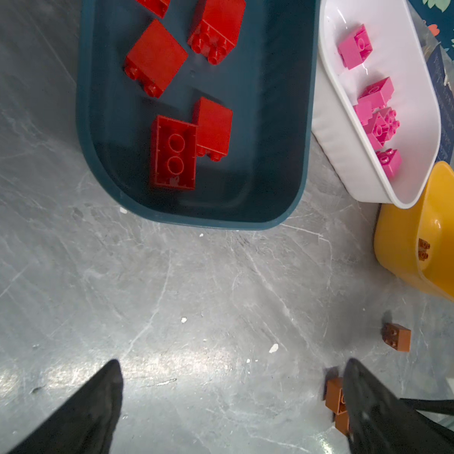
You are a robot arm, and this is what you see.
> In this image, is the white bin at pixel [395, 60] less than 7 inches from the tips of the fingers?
no
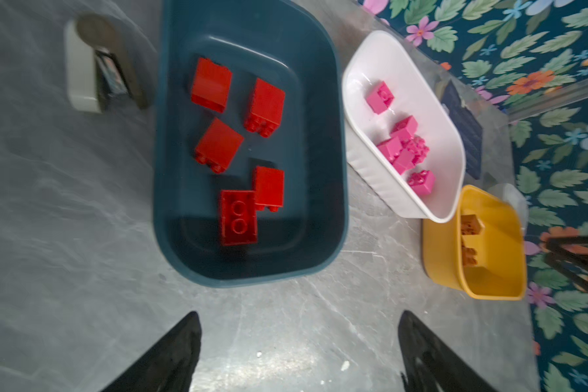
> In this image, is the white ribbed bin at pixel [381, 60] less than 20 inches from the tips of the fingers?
yes
